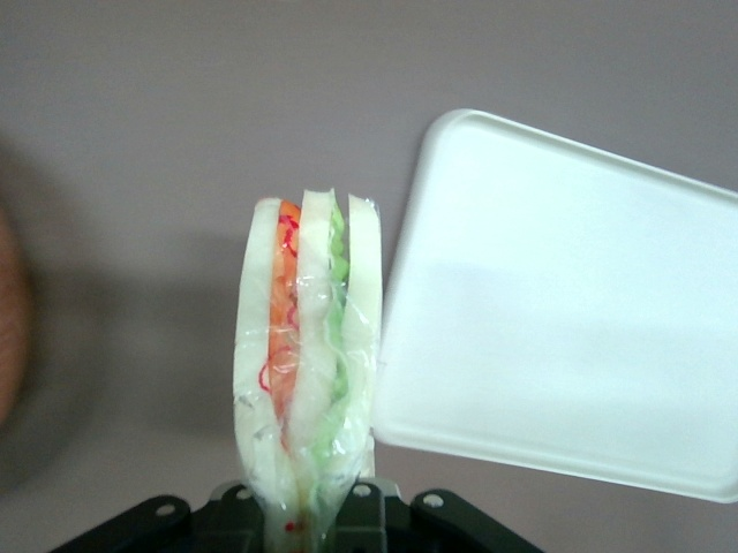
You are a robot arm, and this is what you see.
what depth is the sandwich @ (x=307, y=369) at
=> The sandwich @ (x=307, y=369) sits about 13.0 centimetres away.
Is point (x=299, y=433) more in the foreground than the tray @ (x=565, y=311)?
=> yes
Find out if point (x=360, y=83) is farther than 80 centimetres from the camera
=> no
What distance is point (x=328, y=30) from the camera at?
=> I'd say 32.8 centimetres.
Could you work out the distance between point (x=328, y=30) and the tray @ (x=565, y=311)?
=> roughly 29.0 centimetres
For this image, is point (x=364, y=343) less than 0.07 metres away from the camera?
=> no
